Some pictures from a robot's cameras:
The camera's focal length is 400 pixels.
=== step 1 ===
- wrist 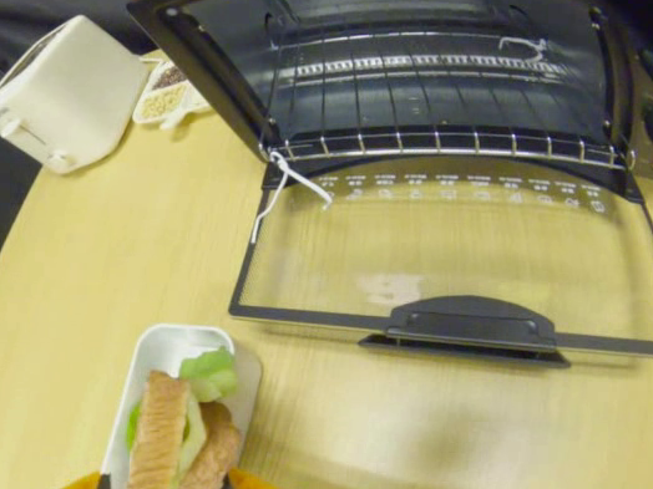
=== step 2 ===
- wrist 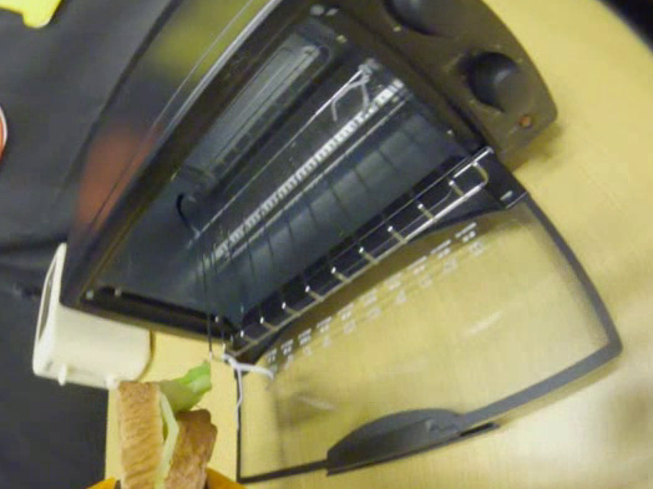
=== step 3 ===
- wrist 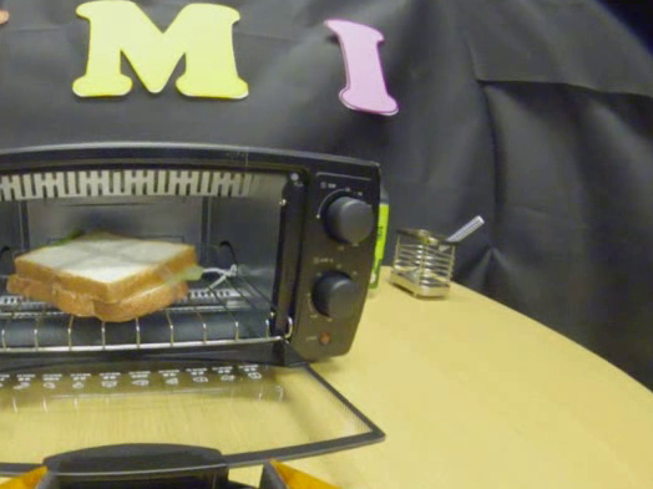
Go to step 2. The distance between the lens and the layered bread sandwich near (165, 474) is 9.9 centimeters.
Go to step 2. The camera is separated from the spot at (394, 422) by 24.2 centimeters.
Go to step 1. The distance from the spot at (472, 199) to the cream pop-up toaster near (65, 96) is 38.8 centimeters.
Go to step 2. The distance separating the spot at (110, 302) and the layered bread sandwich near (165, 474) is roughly 18.6 centimeters.
